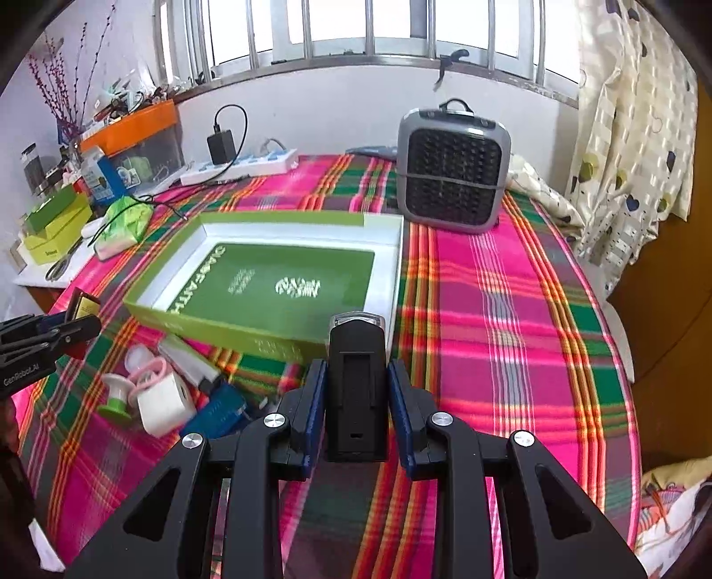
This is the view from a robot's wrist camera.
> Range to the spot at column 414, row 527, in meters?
About 0.108 meters.
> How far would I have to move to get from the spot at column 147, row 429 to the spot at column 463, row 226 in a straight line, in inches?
About 13.3 inches.
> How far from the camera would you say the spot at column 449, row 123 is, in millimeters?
About 206 millimeters.
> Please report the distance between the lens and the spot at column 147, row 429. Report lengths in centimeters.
About 12.9 centimeters.
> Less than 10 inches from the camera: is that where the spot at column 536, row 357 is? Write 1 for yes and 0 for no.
1
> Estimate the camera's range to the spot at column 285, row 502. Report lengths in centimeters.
About 12.0 centimeters.
